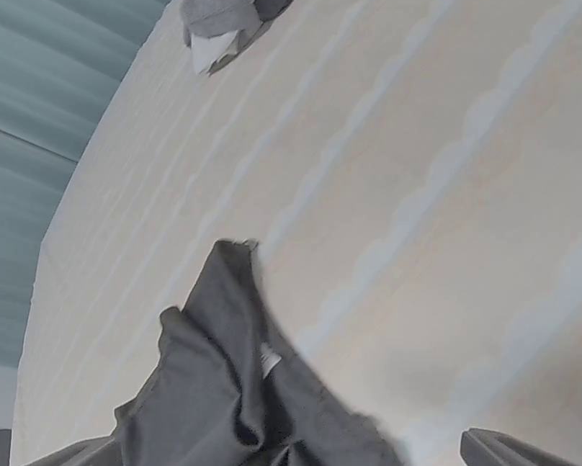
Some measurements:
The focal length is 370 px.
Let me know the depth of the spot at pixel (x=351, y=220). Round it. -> 8 inches or so.
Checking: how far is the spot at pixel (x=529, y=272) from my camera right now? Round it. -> Depth: 5 inches.
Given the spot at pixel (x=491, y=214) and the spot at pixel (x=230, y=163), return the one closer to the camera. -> It's the spot at pixel (x=491, y=214).
